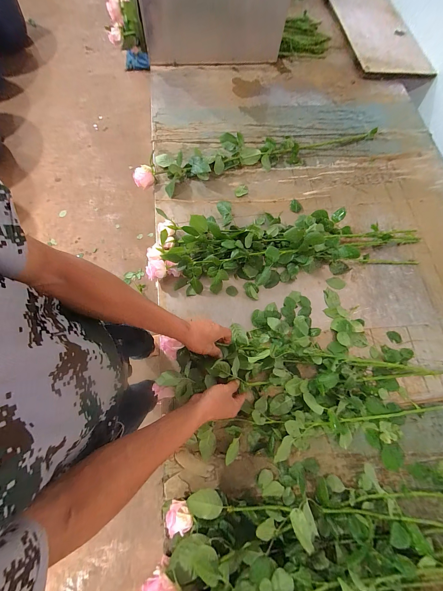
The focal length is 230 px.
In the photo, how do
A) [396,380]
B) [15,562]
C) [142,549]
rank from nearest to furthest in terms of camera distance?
[15,562] < [396,380] < [142,549]

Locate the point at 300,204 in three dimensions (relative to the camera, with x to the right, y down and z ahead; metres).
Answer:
(0.242, -0.277, 0.725)

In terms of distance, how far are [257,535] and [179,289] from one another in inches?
20.41

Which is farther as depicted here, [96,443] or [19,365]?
[96,443]

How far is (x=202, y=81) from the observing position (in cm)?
86.7

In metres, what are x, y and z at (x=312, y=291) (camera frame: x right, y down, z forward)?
(0.245, -0.008, 0.640)

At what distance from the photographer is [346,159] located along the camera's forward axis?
0.787m

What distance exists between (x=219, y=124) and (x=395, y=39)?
0.805 metres

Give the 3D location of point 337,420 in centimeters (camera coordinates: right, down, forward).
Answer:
(26.2, 28.5, 53.1)

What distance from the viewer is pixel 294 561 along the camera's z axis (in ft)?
1.391

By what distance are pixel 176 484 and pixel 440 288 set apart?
831 mm

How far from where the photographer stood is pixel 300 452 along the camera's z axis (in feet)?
1.709

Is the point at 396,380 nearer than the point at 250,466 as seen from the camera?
No

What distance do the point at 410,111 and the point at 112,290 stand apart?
1171 mm

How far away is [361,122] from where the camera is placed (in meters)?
0.828

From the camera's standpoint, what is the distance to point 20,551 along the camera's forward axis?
217 millimetres

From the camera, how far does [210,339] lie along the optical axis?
483mm

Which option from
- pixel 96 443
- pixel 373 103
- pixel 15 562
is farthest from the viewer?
pixel 373 103

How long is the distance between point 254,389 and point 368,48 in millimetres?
1313

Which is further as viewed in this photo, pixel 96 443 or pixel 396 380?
pixel 396 380

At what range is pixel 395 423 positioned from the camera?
54.6cm

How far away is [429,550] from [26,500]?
0.686 metres

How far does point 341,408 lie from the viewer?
541 millimetres
